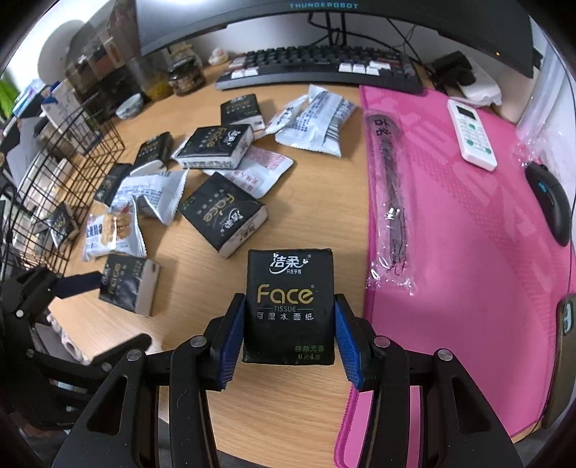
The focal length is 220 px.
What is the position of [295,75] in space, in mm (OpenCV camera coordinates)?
(12, -233, 247)

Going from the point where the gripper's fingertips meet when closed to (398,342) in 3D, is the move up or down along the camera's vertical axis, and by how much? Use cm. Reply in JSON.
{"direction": "down", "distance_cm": 2.9}

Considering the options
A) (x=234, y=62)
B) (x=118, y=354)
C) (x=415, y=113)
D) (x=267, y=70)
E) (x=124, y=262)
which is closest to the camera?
(x=118, y=354)

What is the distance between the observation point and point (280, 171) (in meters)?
0.186

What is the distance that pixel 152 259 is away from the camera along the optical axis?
17.6cm

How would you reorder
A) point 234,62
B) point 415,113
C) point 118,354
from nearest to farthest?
point 118,354, point 415,113, point 234,62

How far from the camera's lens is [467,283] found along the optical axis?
125 mm

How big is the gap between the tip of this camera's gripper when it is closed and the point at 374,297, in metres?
0.057

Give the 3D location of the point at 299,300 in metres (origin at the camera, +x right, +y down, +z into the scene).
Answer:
(0.006, 0.029, 0.109)

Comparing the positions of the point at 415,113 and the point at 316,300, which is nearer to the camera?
the point at 316,300

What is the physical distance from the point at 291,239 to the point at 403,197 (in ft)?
0.322

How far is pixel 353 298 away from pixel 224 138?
6.61 inches

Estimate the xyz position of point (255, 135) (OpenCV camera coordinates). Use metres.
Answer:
(-0.034, -0.115, 0.219)

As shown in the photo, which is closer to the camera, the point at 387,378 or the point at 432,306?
the point at 387,378

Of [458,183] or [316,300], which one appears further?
[458,183]

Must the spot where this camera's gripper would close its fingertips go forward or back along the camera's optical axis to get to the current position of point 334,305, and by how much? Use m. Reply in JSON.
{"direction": "back", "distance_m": 0.021}

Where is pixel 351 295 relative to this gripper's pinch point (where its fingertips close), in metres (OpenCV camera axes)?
(0.042, -0.001, 0.012)

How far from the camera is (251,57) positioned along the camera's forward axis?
0.278 metres

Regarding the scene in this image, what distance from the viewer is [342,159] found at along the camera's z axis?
189mm

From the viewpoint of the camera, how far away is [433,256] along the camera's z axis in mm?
138

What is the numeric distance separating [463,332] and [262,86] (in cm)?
37.3

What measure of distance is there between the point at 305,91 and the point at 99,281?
325mm

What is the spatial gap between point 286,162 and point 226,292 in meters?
0.121

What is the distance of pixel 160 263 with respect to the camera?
0.173m

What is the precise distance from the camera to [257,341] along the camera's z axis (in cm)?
10.3

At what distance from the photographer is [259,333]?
104 millimetres
